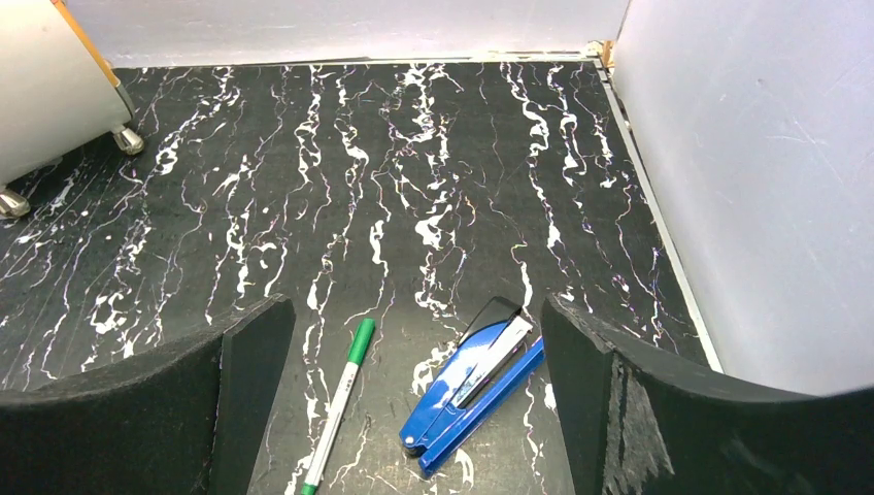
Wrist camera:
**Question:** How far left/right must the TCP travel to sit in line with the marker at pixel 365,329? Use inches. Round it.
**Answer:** left by 2 in

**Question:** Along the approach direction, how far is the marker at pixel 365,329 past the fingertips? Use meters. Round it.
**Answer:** about 0.11 m

